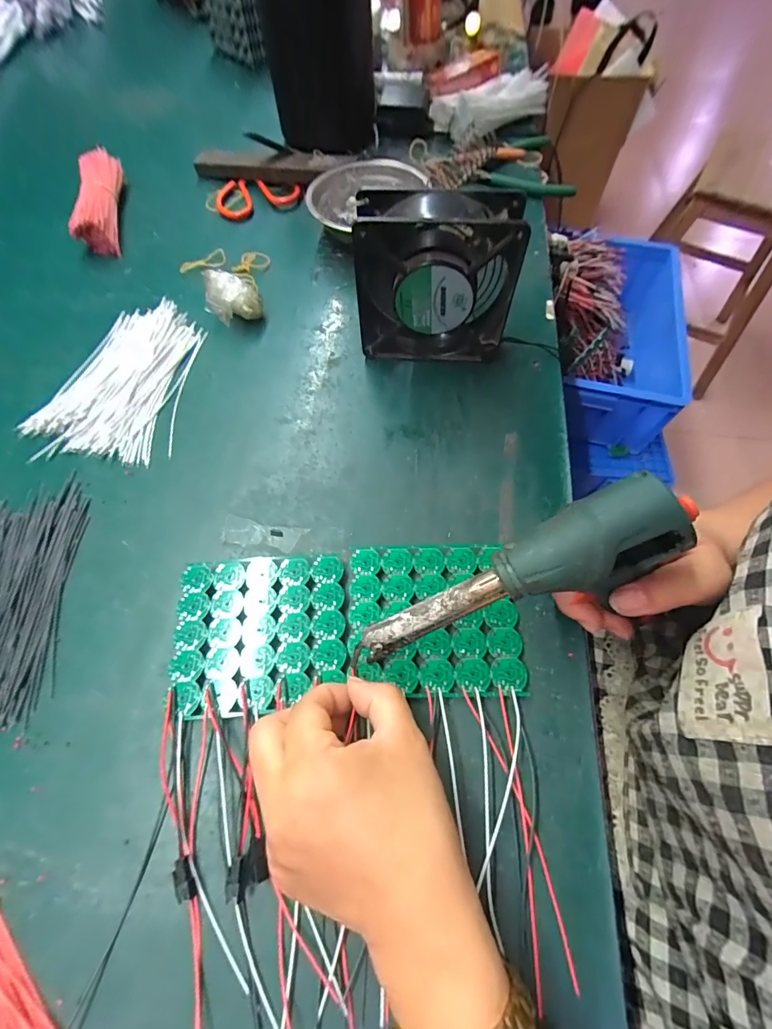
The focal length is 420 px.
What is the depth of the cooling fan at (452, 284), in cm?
33.6
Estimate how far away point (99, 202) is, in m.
0.457
